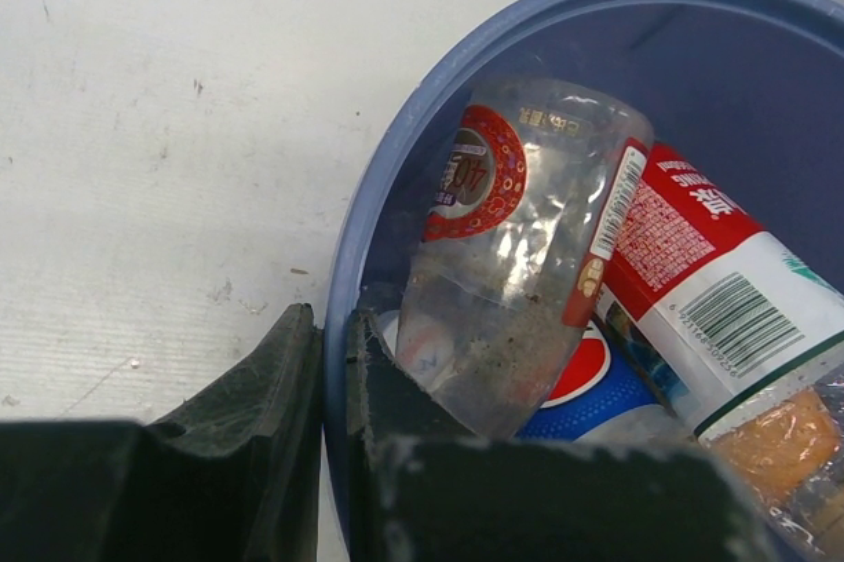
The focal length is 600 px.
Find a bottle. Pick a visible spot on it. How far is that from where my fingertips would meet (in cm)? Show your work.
Where the fingertips would meet: at (334, 320), depth: about 14.9 cm
Bottle: at (545, 159), depth: about 16.6 cm
Ahead = object depth - fingertip depth = 16.6 - 14.9 = 1.7 cm
Right of the fingertips: about 5.9 cm
Down from the fingertips: about -4.3 cm
Straight-line distance = sqrt(ahead^2 + right^2 + down^2) = sqrt(1.7^2 + 5.9^2 + (-4.3)^2) = 7.5 cm
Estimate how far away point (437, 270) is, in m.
0.174
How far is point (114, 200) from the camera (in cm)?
39.7
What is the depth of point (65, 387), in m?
0.359
